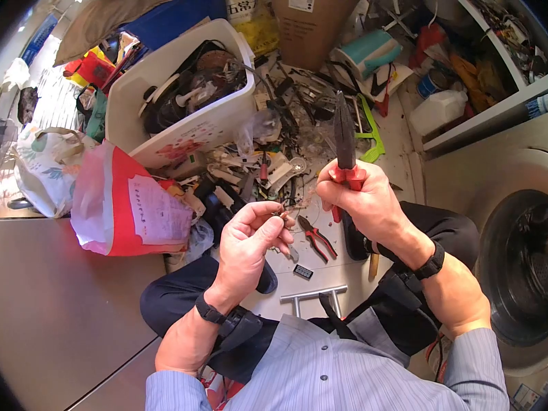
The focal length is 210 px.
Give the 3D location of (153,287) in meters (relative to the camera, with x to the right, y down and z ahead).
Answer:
(-0.244, 0.162, 0.351)

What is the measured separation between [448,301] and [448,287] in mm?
25

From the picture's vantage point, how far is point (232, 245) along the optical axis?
258 mm

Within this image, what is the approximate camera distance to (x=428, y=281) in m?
0.22

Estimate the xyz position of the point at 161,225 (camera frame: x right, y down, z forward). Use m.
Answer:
(-0.312, 0.053, 0.524)

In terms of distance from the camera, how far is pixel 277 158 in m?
0.73

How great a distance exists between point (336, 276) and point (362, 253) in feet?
0.43

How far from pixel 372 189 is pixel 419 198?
2.061 feet

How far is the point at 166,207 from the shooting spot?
21.95 inches

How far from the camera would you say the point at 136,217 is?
431mm

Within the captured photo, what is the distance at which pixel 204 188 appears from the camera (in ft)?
2.44

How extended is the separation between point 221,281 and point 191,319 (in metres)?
0.09

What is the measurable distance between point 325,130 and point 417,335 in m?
0.69

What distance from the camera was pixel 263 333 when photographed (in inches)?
16.27

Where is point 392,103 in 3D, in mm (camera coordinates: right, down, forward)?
(500, -438, 717)

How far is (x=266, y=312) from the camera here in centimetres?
77.0

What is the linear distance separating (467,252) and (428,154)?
540 millimetres

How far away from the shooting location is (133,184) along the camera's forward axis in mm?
463
